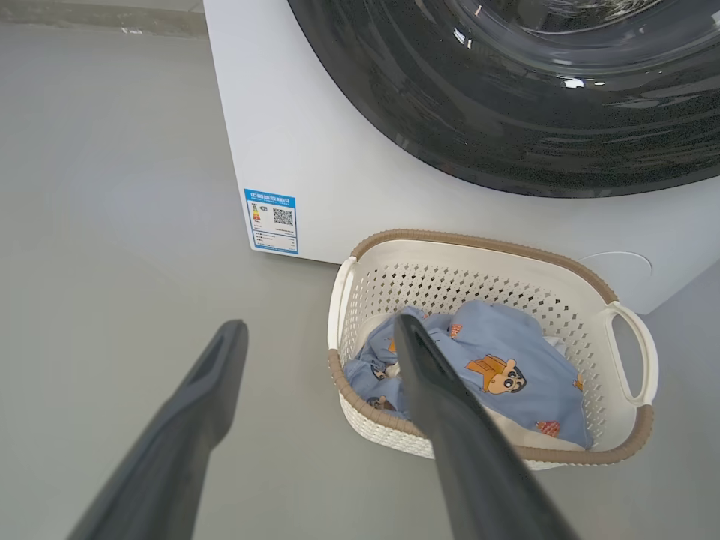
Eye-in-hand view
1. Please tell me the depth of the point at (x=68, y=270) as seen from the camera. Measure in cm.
47.9cm
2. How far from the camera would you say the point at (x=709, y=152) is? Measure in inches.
11.3in
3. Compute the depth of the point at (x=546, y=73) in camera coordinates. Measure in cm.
28.8cm
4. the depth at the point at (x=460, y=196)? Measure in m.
0.398m
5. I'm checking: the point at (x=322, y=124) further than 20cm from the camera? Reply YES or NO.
YES
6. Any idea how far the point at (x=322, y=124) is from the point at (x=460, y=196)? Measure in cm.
16.1cm
